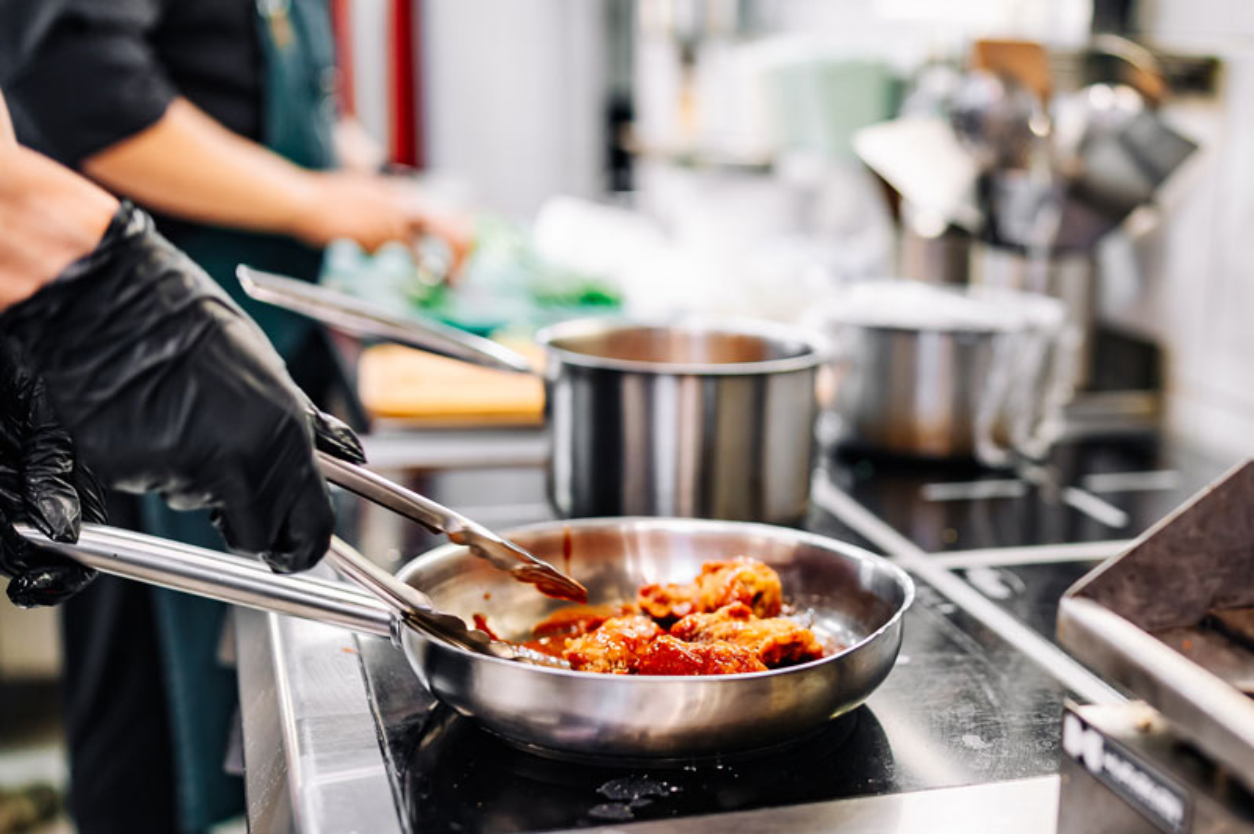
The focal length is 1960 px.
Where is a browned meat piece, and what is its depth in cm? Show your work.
Location: (753, 635)
Endpoints: (676, 623), (822, 649)
Size in the image = sqrt((822 - 676)^2 + (649 - 623)^2) = 148 px
Physical size: about 7.6 cm
Distance from the camera = focal length * physical size / size in the image = 1960 * 7.6 / 148 = 100.6 cm
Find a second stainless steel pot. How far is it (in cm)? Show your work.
Location: (681, 419)
Endpoints: (546, 413), (812, 425)
Size in the image = sqrt((812 - 546)^2 + (425 - 413)^2) = 266 px
Physical size: about 17.6 cm
Distance from the camera = focal length * physical size / size in the image = 1960 * 17.6 / 266 = 129.7 cm
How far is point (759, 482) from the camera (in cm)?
129.3
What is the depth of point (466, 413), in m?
1.708
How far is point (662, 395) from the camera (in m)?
1.272
